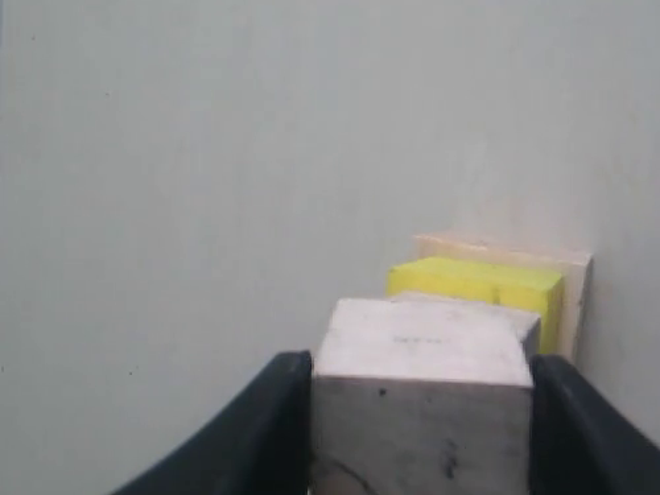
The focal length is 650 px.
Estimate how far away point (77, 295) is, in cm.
45.2
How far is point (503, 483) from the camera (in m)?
0.08
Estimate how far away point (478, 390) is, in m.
0.11
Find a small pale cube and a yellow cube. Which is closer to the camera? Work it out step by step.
Small pale cube: pixel (420, 396), depth ≈ 10.4 cm
Yellow cube: pixel (523, 288), depth ≈ 22.5 cm
Comparison: 10.4 < 22.5
Answer: small pale cube
